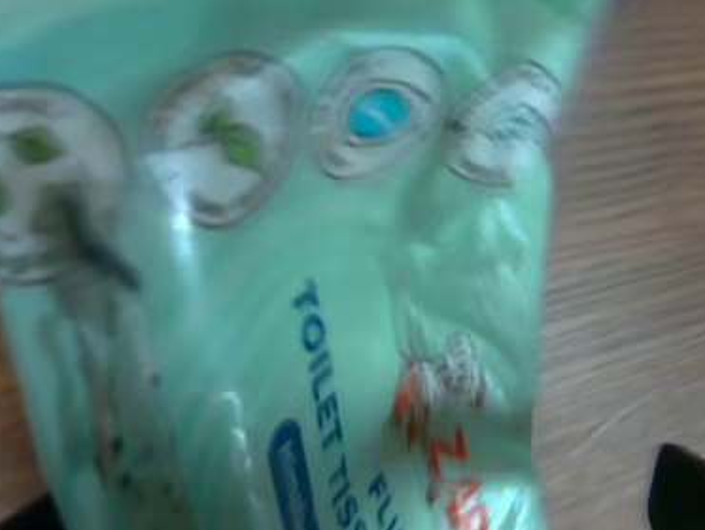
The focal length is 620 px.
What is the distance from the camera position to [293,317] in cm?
7.6

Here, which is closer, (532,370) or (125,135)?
(125,135)

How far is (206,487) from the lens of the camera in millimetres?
71

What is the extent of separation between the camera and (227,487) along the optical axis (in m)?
0.07

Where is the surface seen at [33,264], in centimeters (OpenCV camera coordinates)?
(-3.4, 0.0, 6.9)

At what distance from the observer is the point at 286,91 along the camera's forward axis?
0.07 meters

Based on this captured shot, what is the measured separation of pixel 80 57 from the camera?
68 mm

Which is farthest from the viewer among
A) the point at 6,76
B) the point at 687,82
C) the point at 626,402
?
the point at 626,402

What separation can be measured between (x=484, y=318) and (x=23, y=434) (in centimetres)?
7.1

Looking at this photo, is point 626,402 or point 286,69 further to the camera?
point 626,402

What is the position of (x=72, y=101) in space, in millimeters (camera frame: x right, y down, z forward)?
(-30, -18, 69)

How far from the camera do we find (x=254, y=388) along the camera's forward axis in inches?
2.87

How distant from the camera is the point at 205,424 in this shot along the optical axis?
7.0 cm

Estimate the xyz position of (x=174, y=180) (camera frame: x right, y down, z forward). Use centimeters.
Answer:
(-2.0, -1.0, 7.1)

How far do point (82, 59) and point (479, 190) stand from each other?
57 mm

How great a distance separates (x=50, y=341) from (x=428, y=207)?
0.169 feet

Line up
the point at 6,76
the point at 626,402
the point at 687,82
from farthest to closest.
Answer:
the point at 626,402 → the point at 687,82 → the point at 6,76

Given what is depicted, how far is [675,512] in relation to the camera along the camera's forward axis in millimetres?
81

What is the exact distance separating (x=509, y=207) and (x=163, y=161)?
0.184 feet

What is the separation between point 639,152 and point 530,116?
33 mm

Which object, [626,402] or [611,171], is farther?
[626,402]

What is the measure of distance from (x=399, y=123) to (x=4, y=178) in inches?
1.88

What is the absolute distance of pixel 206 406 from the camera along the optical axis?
0.232 feet
